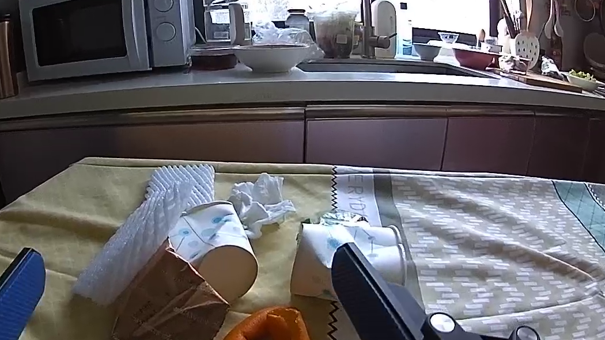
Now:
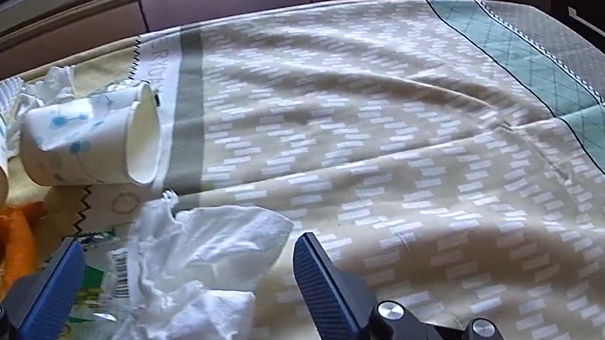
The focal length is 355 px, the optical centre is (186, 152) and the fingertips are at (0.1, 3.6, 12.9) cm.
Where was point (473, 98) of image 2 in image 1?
[583, 272]
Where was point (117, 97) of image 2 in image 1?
[375, 234]
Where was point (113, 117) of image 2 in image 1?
[383, 253]
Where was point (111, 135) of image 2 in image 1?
[392, 271]
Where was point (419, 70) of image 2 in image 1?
[550, 246]
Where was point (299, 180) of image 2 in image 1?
[488, 321]
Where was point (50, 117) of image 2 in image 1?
[325, 238]
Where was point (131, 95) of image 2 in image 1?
[391, 236]
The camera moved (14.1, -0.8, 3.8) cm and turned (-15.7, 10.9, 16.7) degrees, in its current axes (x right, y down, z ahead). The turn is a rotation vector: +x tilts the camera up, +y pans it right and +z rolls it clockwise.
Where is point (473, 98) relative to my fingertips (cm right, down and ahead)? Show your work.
Same point in image 1: (583, 272)
Lens distortion: too large to triangulate
Estimated depth ≈ 19.1 cm
Right of the camera ≈ 20.8 cm
Down from the camera ≈ -3.9 cm
Offset = (right, down, depth) - fingertips = (20.8, -3.9, 19.1) - (0.1, 3.6, 12.9) = (20.7, -7.5, 6.2) cm
Between the fingers? no
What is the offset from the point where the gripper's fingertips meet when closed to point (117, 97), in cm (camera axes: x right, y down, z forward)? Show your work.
Same point in image 1: (375, 234)
Lens distortion: too large to triangulate
Estimated depth ≈ 22.0 cm
Right of the camera = (x - centre x) * depth / focal length = (117 - 186) * 22.0 / 355 = -4.3 cm
Down from the camera = (y - centre y) * depth / focal length = (97 - 152) * 22.0 / 355 = -3.4 cm
Offset = (right, down, depth) - fingertips = (-4.3, -3.4, 22.0) - (0.1, 3.6, 12.9) = (-4.4, -7.0, 9.1) cm
Between the fingers? no
